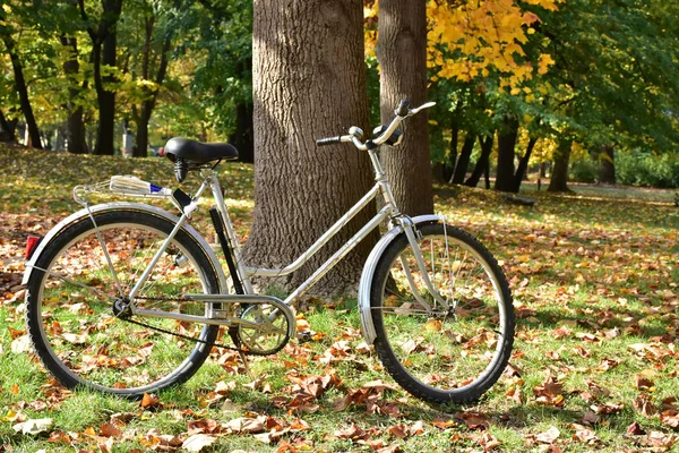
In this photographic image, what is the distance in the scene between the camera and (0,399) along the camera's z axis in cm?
339

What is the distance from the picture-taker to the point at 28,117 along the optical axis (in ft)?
65.4

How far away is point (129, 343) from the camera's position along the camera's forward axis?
389 centimetres

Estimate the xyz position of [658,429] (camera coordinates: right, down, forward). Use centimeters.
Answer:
(146, 93, 354)

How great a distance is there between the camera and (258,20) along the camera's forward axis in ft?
16.4

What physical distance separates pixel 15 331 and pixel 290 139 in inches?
77.7

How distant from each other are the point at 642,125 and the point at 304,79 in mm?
13126

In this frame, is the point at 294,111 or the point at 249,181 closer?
the point at 294,111

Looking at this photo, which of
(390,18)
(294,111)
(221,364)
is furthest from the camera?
(390,18)

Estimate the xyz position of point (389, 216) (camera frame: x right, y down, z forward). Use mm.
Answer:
(249, -48, 3812)

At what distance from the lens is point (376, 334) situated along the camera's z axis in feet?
11.7

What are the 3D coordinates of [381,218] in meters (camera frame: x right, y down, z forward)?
(0.21, -0.04, 3.82)

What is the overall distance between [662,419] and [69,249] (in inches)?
112

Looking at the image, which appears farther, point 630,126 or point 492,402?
point 630,126

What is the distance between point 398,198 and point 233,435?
18.4 feet

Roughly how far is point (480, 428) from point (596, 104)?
14.1m

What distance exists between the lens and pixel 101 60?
78.3ft

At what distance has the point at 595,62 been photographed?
592 inches

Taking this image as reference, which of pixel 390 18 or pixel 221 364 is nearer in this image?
pixel 221 364

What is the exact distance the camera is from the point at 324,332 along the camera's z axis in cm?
464

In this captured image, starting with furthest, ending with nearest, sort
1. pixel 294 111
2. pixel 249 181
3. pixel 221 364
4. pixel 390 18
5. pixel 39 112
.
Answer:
1. pixel 39 112
2. pixel 249 181
3. pixel 390 18
4. pixel 294 111
5. pixel 221 364

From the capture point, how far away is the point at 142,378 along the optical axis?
3732 mm

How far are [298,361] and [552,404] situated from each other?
1322mm
